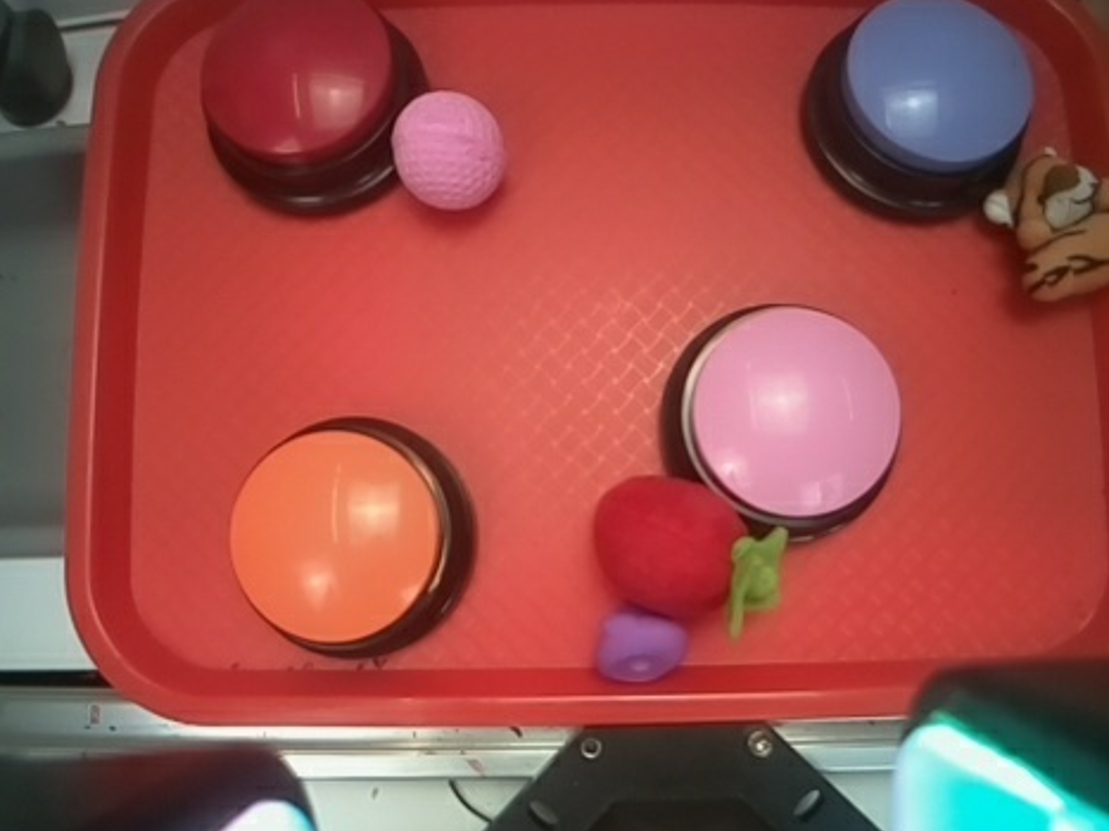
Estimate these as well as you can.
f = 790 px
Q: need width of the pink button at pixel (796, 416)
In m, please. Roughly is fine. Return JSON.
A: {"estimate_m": 0.08}
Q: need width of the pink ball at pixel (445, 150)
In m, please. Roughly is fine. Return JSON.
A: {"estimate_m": 0.04}
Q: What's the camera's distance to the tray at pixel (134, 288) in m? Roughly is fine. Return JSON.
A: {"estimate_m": 0.29}
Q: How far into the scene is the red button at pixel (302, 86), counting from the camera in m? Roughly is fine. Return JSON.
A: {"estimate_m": 0.27}
